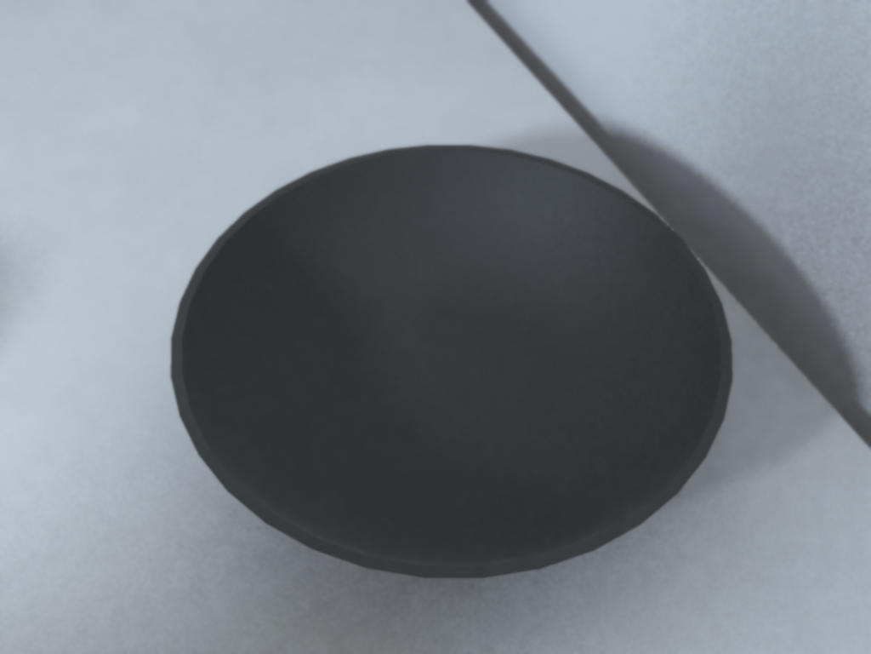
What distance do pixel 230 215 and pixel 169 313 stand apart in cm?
4.8

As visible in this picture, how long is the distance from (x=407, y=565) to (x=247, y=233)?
12.0 centimetres

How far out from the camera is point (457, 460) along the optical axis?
27.4cm

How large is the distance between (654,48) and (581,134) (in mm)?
47

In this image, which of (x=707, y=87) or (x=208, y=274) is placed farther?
(x=707, y=87)

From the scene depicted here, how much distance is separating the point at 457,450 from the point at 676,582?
69 millimetres

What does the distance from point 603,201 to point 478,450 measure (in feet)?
0.29

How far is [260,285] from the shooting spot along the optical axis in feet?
0.96

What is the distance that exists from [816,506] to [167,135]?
0.865ft

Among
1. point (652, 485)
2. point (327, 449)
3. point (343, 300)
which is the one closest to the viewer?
point (652, 485)

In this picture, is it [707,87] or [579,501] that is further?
[707,87]

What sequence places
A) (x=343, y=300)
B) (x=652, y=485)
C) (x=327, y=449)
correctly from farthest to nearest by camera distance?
(x=343, y=300), (x=327, y=449), (x=652, y=485)

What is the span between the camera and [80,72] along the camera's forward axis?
399 mm

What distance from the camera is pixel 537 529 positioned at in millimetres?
249

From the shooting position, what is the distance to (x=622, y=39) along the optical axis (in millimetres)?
355

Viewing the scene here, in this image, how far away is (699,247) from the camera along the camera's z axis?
1.160 ft

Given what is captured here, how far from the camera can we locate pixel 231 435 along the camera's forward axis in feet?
0.84

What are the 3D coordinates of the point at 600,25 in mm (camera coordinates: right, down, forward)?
(62, -114, 365)

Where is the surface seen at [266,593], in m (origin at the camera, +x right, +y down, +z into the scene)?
(-0.044, 0.069, 0.252)

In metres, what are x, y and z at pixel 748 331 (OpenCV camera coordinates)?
(0.100, 0.001, 0.310)

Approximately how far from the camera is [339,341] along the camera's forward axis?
30.1 centimetres

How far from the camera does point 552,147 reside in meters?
0.37
